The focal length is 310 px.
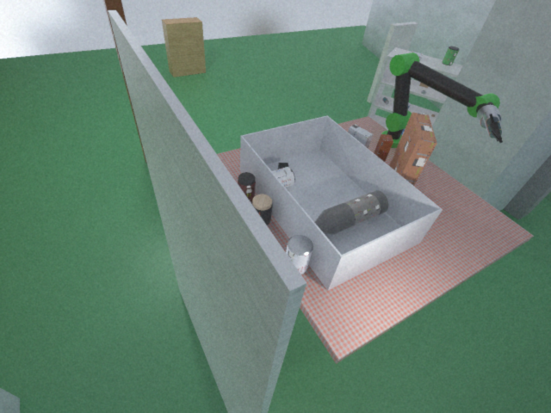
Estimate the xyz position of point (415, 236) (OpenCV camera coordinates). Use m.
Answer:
(0.449, 0.095, 1.006)

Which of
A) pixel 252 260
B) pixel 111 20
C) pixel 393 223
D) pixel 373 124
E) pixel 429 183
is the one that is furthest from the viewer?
pixel 373 124

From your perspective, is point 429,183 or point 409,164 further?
point 429,183

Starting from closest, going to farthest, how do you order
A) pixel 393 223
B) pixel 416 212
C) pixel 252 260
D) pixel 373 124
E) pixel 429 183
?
pixel 252 260
pixel 416 212
pixel 393 223
pixel 429 183
pixel 373 124

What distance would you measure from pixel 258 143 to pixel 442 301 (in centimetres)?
163.7

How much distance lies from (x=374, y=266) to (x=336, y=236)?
0.159m

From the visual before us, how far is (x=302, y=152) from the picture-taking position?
1.380 meters

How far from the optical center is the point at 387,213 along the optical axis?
1.170 metres

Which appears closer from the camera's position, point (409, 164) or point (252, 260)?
point (252, 260)

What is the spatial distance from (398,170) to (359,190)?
0.167 metres

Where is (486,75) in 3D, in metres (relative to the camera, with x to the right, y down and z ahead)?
(1.264, -0.785, 1.874)

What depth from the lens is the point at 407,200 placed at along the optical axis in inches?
42.03

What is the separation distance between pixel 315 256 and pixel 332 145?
58.9 cm

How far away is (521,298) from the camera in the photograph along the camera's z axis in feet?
6.843

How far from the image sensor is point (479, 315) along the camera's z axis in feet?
6.460

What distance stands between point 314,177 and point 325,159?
142mm

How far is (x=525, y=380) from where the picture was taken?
1.715 m

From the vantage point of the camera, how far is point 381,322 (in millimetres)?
871

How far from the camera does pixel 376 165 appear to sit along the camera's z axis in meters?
1.145

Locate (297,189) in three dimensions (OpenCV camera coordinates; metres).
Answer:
(0.086, -0.065, 1.221)

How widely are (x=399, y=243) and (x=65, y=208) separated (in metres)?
2.315

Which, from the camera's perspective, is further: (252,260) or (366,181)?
(366,181)

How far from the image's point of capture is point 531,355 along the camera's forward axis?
181.6 centimetres
